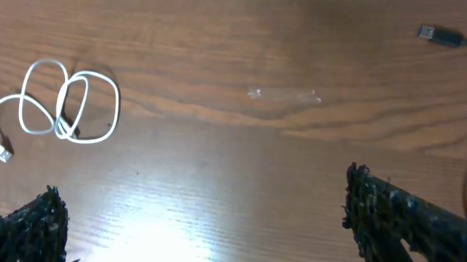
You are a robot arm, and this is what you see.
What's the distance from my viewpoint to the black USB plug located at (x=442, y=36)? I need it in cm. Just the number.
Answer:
30.9
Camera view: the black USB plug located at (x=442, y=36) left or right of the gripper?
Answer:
right
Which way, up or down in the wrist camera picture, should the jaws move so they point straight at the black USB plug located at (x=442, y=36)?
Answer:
up
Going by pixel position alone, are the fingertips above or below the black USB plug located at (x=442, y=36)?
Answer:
below
